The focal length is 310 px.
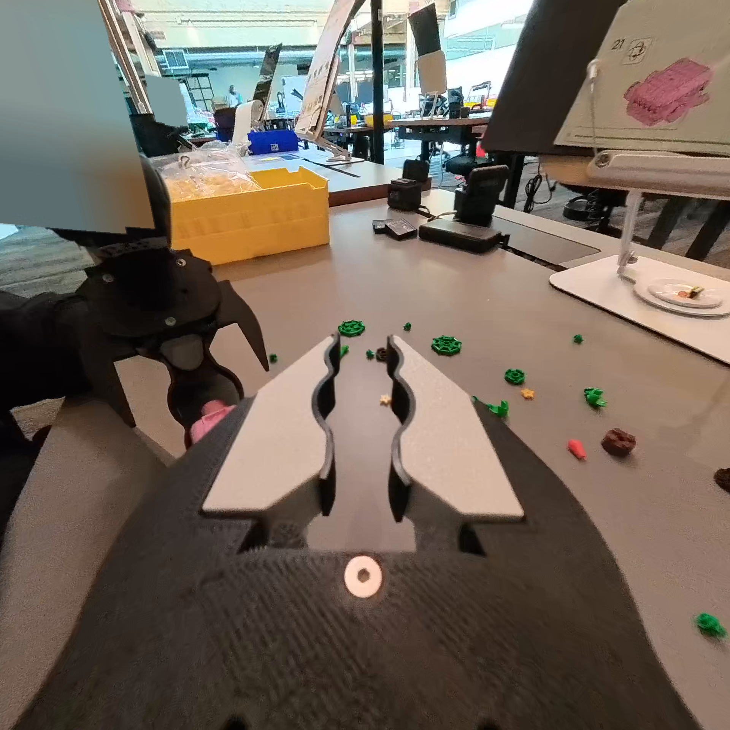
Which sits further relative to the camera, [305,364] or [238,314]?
[238,314]

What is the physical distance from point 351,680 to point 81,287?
0.236m

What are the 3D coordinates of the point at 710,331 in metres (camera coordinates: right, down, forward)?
(0.331, -0.032, 0.294)

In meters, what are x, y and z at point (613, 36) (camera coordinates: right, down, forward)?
(0.212, -0.280, 0.261)

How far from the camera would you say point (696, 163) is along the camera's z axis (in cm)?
22.5

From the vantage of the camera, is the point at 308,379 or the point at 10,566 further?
the point at 10,566

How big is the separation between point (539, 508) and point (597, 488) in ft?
0.562

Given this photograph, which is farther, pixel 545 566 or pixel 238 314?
pixel 238 314

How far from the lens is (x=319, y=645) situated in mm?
43

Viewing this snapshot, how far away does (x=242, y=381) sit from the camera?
0.662 ft

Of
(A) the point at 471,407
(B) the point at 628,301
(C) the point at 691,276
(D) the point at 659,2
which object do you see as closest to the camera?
(A) the point at 471,407

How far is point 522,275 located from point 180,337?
0.413 m

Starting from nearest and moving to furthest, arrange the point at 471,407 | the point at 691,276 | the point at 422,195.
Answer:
the point at 471,407 < the point at 691,276 < the point at 422,195

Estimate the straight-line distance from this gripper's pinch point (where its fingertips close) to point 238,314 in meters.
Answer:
0.108

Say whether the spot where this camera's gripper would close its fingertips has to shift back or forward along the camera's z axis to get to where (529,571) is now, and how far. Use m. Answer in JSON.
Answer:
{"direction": "back", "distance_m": 0.098}

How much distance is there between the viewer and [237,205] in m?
0.467

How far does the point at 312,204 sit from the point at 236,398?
0.379 m

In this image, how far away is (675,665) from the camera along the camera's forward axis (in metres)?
0.130

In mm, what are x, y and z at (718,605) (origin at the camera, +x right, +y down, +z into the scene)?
(166, 112, 144)

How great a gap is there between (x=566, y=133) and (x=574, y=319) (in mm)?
178

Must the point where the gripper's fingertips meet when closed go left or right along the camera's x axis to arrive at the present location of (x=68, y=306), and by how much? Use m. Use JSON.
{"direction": "left", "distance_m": 0.266}

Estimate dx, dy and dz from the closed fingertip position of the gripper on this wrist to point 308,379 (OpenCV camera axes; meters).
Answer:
(-0.019, 0.019, -0.050)

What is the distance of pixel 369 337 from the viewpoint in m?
0.330

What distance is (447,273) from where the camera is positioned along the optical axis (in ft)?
1.429

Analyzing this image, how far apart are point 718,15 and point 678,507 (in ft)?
1.125

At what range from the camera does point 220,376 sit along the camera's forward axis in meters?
0.291

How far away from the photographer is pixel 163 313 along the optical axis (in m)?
0.191
